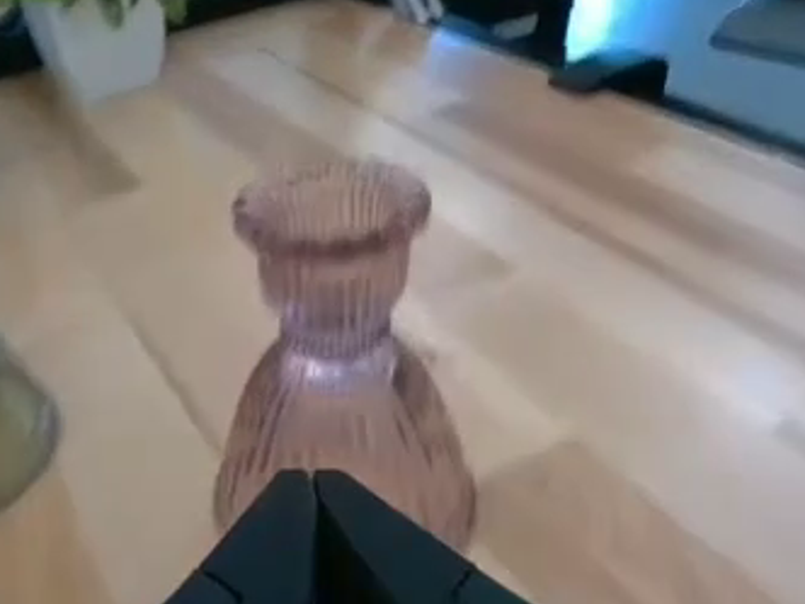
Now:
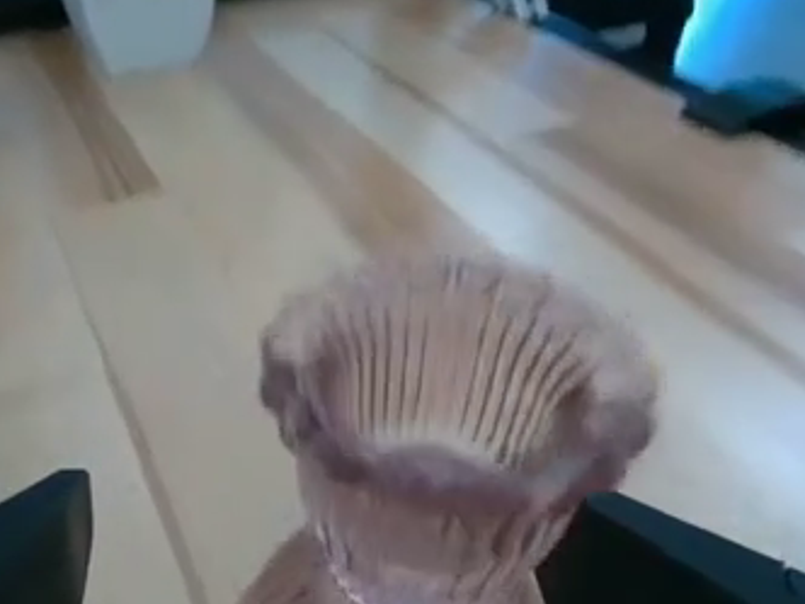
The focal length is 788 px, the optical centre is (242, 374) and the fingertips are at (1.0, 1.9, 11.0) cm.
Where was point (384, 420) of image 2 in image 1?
[307, 227]
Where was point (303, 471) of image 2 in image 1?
[269, 269]
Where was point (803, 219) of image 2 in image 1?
[640, 151]
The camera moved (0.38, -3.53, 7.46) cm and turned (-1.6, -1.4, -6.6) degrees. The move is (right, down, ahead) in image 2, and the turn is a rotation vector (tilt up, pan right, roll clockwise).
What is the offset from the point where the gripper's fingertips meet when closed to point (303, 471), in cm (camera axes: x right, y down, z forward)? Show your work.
In image 1: (269, 269)
Lens distortion: small
Without the rotation = (269, 269) rotated by (1.6, 1.4, 6.6) degrees = (302, 251)
Shift in y = 251 - 471 = -220 px
Pixels from centre = 251 - 374 = -123 px
Depth = (focal length × move down - pixels from centre × move ahead) / shift = (788 × (-3.53) - (-123) × 7.46) / (-220) = (-2781.64 - (-917.58)) / (-220) = -1864.06 / (-220) = 8.5 cm
Right of the camera = (x - centre x) × depth / focal length = (303 - 242) × 8.5 / 788 = 0.7 cm
Down from the camera = (y - centre y) × depth / focal length = (471 - 374) × 8.5 / 788 = 1.0 cm
From the fingertips = (right, down, depth) - fingertips = (0.7, 1.0, 8.5) - (1.0, 1.9, 11.0) = (-0.3, -0.9, -2.5) cm
Is that point where the fingertips would close? maybe
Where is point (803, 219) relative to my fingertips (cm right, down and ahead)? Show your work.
In image 1: (640, 151)
Lens distortion: small
Without the rotation = (640, 151) rotated by (1.6, 1.4, 6.6) degrees = (692, 173)
Shift in x = 692 - 803 = -111 px
Pixels from centre = 692 - 242 = 450 px
Depth = (focal length × move right - pixels from centre × move ahead) / shift = (788 × 0.38 - 450 × 7.46) / (-111) = (299.44 - 3357) / (-111) = -3057.56 / (-111) = 27.5 cm
Right of the camera ≈ 19.8 cm
Down from the camera ≈ -5.5 cm
From the fingertips = (right, down, depth) - fingertips = (19.8, -5.5, 27.5) - (1.0, 1.9, 11.0) = (18.8, -7.4, 16.5) cm
Is that point where the fingertips would close? no
